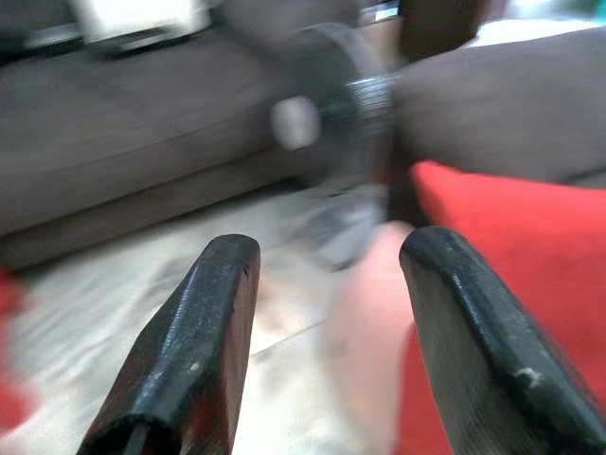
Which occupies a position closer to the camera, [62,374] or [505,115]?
[505,115]

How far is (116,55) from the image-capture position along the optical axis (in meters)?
0.852

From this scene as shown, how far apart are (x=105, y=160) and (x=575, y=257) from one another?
84.4cm

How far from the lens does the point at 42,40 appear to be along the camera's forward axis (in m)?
0.870

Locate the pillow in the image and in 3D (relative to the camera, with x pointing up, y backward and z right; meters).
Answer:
(511, 228), at (0.000, -0.317, 0.172)

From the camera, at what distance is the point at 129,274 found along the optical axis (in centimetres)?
96.2

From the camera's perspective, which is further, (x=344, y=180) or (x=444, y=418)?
(x=344, y=180)

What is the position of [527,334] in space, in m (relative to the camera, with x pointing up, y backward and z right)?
(-0.017, -0.061, 0.036)

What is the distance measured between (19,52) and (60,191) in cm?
36.7

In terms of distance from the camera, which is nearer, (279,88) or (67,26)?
(279,88)

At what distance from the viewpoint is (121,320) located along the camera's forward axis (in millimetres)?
879

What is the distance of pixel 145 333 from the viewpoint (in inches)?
2.46

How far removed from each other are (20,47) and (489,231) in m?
1.080

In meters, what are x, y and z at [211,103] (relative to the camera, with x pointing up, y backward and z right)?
(0.278, -0.844, -0.209)

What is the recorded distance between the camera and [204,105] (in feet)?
2.758

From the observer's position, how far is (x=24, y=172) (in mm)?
781

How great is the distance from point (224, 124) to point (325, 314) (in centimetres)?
49.1

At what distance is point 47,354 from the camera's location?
0.831 meters
